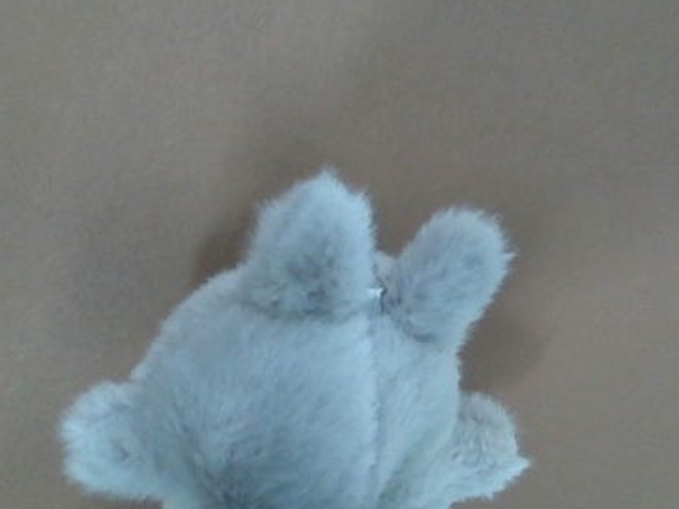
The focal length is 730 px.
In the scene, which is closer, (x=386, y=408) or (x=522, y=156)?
(x=386, y=408)

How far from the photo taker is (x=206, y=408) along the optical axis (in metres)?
0.124

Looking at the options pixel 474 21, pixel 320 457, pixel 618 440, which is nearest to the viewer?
pixel 320 457

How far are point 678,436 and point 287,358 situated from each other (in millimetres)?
153

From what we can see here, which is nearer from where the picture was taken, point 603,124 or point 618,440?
point 603,124

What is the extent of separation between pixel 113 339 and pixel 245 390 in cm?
9.6

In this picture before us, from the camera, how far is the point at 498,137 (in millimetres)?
194

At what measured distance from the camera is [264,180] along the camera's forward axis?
0.641 feet

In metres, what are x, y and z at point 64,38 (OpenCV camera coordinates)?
(-0.070, -0.055, 0.184)

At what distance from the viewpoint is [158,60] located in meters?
0.186

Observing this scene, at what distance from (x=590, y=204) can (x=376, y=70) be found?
7.0 centimetres

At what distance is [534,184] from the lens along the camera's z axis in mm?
198

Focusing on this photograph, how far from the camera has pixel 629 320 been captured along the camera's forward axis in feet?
0.688

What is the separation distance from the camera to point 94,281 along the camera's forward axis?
202 mm

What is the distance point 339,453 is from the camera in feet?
0.401

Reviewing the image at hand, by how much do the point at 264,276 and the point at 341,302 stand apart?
0.014m

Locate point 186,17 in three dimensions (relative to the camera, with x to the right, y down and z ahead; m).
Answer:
(-0.039, -0.060, 0.183)
